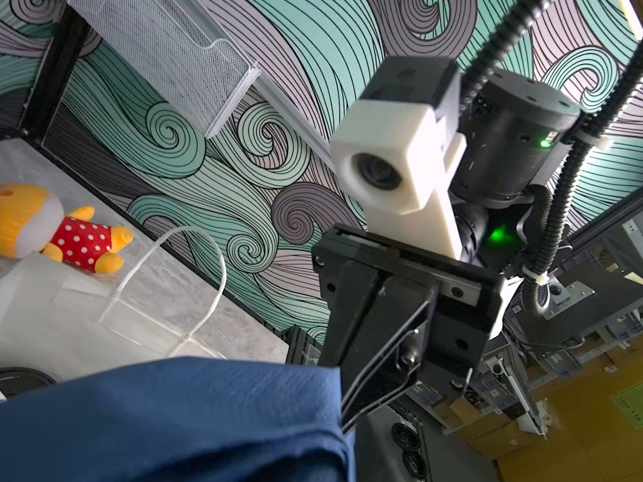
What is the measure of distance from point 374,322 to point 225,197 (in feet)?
2.230

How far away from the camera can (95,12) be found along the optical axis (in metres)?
0.527

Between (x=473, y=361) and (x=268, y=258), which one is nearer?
(x=473, y=361)

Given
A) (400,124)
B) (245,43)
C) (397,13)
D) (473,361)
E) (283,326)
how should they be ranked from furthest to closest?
(283,326)
(245,43)
(397,13)
(473,361)
(400,124)

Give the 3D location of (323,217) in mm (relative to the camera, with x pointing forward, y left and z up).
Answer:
(748, -6, 52)

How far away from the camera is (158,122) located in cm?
69.2

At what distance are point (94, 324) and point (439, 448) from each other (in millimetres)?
2831

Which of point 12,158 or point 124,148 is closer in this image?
point 12,158

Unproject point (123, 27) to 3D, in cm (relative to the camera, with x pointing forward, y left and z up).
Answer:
(53.5, 32.3, 32.7)

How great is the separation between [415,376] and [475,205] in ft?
0.379

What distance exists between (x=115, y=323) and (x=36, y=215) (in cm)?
31.2

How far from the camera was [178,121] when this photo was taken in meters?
0.687

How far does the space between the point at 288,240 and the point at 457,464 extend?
2.672 m

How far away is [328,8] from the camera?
1.892 feet

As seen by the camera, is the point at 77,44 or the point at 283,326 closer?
the point at 77,44

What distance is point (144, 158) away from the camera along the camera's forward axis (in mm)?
727

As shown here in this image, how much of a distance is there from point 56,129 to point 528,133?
90.8 centimetres

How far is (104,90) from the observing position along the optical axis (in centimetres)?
67.6

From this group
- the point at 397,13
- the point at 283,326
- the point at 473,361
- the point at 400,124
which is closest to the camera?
the point at 400,124

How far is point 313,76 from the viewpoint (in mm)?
625

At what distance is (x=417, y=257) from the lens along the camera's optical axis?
0.156 metres

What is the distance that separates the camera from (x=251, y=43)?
2.012 ft

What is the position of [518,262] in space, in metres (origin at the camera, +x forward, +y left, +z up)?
(0.213, -0.144, -0.015)
